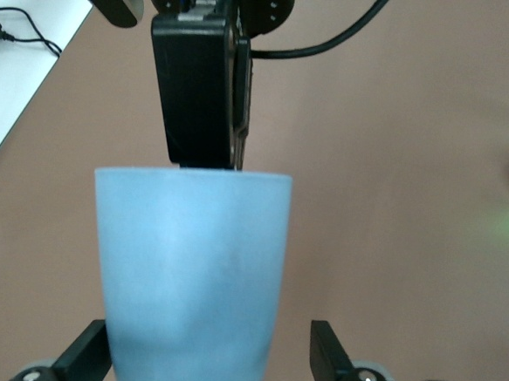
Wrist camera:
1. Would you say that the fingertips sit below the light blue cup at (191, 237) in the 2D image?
Yes
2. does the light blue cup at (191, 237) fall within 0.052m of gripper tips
No
